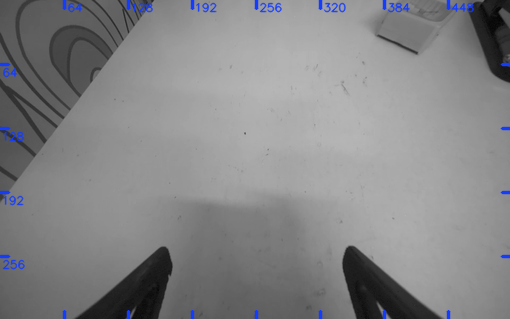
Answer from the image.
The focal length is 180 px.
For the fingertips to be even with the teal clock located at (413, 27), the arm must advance 18.5 cm.
